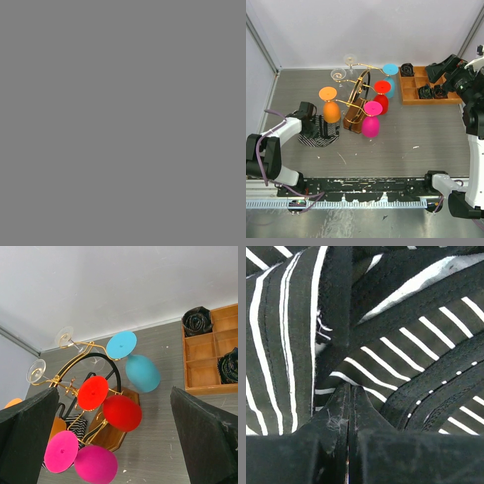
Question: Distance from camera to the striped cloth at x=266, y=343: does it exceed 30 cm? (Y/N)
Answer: N

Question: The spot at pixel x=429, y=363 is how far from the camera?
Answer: 14.0 cm.

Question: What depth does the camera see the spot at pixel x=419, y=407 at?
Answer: 15.1 cm.

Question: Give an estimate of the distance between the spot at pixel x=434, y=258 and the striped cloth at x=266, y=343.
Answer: 7.8 cm

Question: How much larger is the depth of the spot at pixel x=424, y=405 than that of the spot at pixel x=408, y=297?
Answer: My estimate is 2.9 cm.

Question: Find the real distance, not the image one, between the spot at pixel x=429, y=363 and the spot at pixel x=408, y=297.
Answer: 3.7 cm or so.

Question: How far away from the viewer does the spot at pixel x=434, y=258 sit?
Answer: I'd say 11.5 cm.

